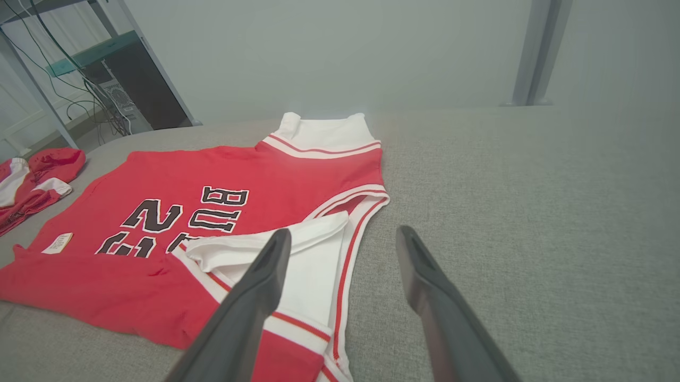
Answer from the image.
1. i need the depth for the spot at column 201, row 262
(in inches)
About 8.0 in
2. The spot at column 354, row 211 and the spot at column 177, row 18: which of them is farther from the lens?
The spot at column 177, row 18
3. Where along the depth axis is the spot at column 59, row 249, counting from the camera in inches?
About 11.5 in
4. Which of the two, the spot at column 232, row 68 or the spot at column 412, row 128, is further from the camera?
The spot at column 232, row 68
